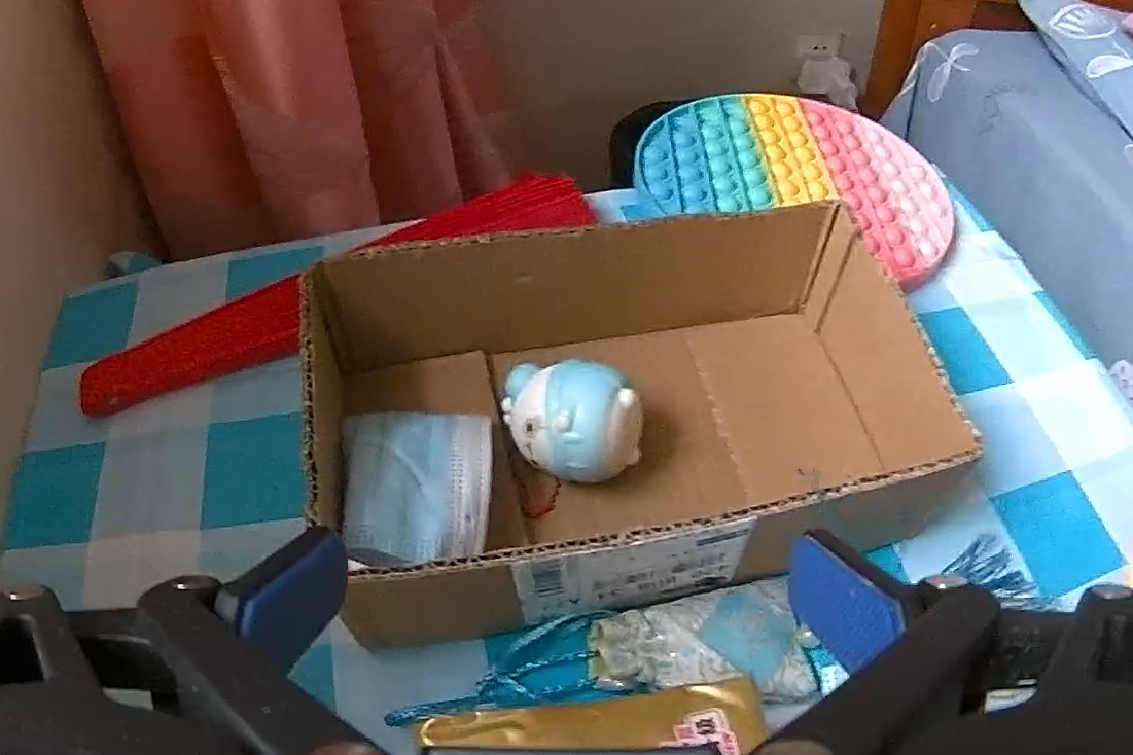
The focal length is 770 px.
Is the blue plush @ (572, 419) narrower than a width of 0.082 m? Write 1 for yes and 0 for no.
1
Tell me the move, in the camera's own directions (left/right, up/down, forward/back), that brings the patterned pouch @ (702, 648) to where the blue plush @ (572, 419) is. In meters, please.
left: 0.043 m / up: 0.074 m / forward: 0.032 m
